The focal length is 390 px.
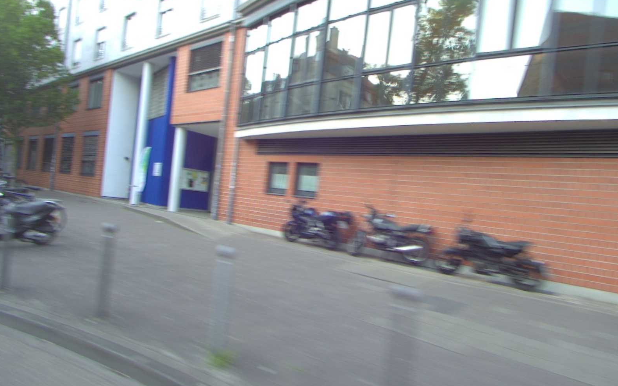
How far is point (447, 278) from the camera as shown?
755 cm

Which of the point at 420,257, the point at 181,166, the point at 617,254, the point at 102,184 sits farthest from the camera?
the point at 102,184

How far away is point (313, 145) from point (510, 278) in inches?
258

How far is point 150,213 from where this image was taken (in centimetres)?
1452

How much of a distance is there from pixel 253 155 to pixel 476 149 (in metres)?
7.44

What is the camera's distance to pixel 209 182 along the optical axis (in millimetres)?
19530

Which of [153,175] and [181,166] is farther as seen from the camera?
[153,175]

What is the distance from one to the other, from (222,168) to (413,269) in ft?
28.4

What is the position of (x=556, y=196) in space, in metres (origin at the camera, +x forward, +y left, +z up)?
(7.46, -4.87, -0.06)

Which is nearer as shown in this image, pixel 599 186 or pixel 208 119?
pixel 599 186

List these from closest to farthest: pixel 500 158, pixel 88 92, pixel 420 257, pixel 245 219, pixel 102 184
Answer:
pixel 500 158, pixel 420 257, pixel 245 219, pixel 102 184, pixel 88 92

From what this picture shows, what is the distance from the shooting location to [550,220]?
7491 millimetres

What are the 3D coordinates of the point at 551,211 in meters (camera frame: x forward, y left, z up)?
(7.50, -4.80, -0.36)

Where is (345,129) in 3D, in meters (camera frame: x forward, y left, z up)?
(9.94, -0.94, 1.55)

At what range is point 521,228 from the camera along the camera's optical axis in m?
7.81

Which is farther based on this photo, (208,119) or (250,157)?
(208,119)

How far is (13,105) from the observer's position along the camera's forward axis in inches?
757

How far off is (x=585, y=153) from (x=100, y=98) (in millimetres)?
23487

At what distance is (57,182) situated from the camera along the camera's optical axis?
2585cm

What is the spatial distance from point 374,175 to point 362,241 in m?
1.89

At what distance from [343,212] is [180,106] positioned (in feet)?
31.7

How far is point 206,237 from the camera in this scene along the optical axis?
10.7m

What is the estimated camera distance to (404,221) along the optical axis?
31.2 feet
